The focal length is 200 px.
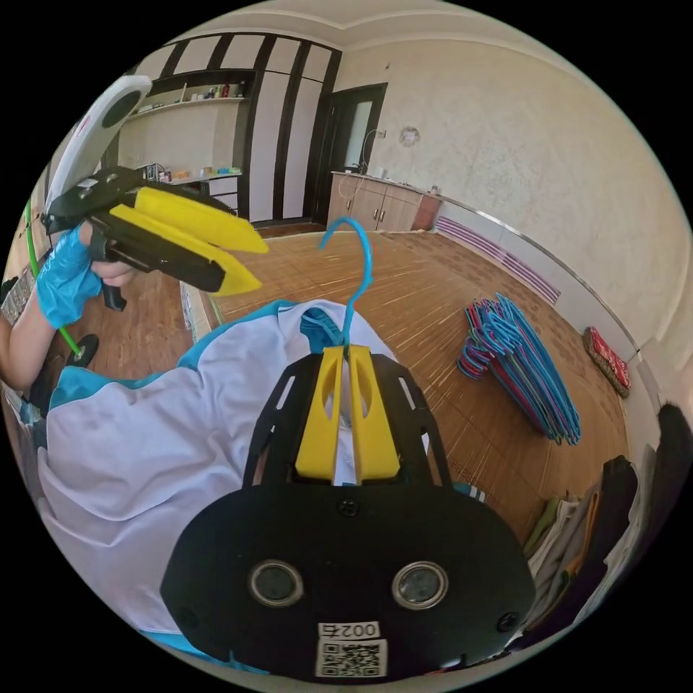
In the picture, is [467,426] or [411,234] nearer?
[467,426]

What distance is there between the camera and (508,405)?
15.58 inches

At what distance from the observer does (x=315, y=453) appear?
0.209ft

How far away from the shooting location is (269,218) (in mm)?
2550

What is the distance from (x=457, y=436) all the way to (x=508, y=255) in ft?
6.049

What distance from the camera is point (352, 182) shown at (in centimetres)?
168.3

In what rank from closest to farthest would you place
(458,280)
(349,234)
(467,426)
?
1. (467,426)
2. (458,280)
3. (349,234)

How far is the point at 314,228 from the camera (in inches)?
114.18

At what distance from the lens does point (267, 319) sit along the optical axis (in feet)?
1.262

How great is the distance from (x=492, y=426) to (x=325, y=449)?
1.444 ft

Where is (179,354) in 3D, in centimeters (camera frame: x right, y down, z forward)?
(-99.0, 2.9, 93.0)

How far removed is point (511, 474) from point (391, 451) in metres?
0.431

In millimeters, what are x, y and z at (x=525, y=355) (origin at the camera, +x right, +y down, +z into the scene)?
(391, 14, 347)

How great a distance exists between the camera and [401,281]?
70.9 cm

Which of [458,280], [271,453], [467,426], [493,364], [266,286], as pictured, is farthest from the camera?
[458,280]

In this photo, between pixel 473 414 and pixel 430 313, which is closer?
pixel 473 414

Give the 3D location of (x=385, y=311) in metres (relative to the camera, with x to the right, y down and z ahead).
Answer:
(0.097, -0.102, 0.539)

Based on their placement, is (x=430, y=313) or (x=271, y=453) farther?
(x=430, y=313)

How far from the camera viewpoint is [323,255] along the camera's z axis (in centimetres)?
73.0

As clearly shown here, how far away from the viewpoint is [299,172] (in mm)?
2272

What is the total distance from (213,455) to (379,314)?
471mm

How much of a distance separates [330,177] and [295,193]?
0.584 metres

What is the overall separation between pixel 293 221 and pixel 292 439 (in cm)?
360.0
